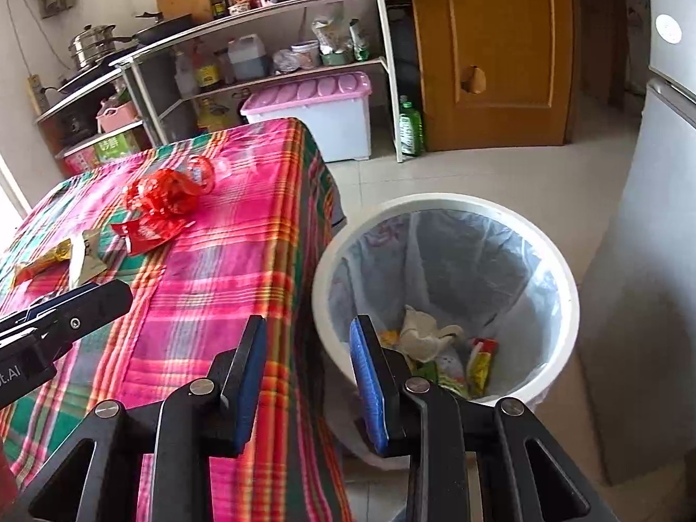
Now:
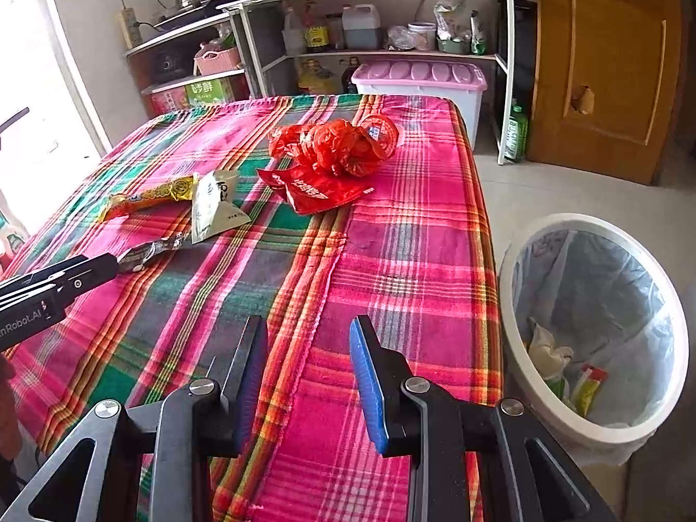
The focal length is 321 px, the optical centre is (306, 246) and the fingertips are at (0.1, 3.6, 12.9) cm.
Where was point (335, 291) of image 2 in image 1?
[150, 312]
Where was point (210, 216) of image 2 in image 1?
[78, 269]
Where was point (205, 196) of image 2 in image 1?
[76, 254]
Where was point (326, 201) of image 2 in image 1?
[156, 240]
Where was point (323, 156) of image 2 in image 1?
[153, 203]
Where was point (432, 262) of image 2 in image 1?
[226, 275]
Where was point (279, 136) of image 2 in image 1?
[126, 192]
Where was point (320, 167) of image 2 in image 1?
[155, 212]
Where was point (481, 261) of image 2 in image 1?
[270, 265]
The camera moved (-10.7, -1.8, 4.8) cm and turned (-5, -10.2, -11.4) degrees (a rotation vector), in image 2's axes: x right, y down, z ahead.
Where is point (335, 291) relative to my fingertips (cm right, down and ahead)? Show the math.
Match in image 1: (150, 312)
Lens distortion: too large to triangulate
Estimated depth: about 20.9 cm
Right of the camera = (x - centre x) * depth / focal length = (335 - 306) * 20.9 / 321 = 1.9 cm
Down from the camera = (y - centre y) * depth / focal length = (291 - 246) * 20.9 / 321 = 2.9 cm
Offset = (right, down, depth) - fingertips = (1.9, 2.9, 20.9) - (0.1, 3.6, 12.9) = (1.8, -0.7, 8.0) cm
Is that point where the fingertips would close? no
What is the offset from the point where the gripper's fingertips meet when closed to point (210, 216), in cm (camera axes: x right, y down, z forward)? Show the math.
Match in image 1: (78, 269)
Lens distortion: too large to triangulate
Estimated depth: about 27.9 cm
Right of the camera: about -8.6 cm
Down from the camera: about -2.8 cm
Offset = (right, down, depth) - fingertips = (-8.6, -2.8, 27.9) - (0.1, 3.6, 12.9) = (-8.7, -6.4, 15.0) cm
Is that point where the fingertips would close? no
